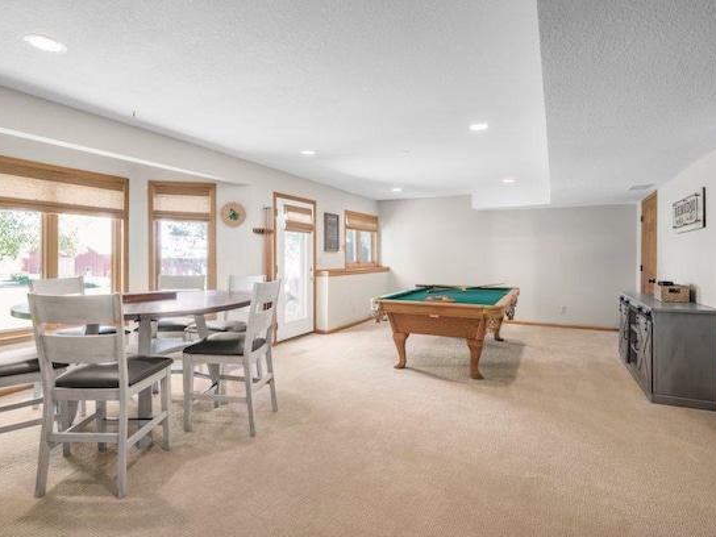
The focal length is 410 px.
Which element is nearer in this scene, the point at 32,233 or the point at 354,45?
the point at 354,45

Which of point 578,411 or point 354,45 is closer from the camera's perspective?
point 354,45

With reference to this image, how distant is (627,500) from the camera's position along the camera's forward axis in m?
2.01

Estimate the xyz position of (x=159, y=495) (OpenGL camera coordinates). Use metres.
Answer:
(-0.99, -1.13, -2.01)

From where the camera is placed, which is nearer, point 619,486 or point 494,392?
point 619,486

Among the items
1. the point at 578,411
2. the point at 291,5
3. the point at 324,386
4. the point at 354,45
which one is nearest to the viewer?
the point at 291,5

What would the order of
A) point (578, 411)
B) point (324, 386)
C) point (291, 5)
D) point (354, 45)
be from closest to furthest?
point (291, 5), point (354, 45), point (578, 411), point (324, 386)

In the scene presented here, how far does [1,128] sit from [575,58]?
3590 millimetres

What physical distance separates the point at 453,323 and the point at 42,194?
4086 millimetres

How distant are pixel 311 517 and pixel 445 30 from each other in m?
2.42

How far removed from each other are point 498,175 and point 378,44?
405cm

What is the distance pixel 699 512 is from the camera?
1.92m

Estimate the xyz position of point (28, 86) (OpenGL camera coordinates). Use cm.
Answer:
(-226, 125, -274)

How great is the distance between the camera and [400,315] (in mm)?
4254

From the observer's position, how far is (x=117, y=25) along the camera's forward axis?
6.51 feet

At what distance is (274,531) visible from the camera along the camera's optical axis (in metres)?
1.77

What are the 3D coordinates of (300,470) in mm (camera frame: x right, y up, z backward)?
(-322, -1133, -2272)

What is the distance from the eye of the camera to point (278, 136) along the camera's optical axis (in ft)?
12.7

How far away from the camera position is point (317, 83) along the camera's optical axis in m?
2.67

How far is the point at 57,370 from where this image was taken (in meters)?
2.42

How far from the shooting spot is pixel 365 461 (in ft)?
7.81

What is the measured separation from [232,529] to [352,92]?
8.64 feet

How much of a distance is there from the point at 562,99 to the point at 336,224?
475 cm
